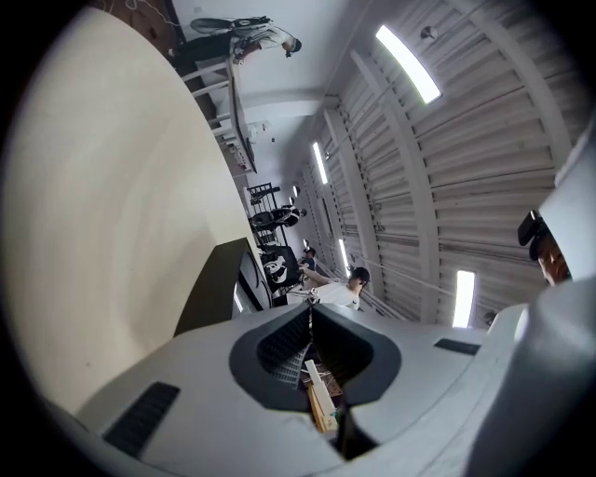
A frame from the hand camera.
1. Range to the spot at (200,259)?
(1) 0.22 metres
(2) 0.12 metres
(1) 0.22 metres
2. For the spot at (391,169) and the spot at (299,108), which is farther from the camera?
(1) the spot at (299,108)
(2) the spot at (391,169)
(1) the spot at (299,108)
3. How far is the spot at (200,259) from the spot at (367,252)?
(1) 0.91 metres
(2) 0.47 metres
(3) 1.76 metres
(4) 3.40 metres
(4) 3.40 metres
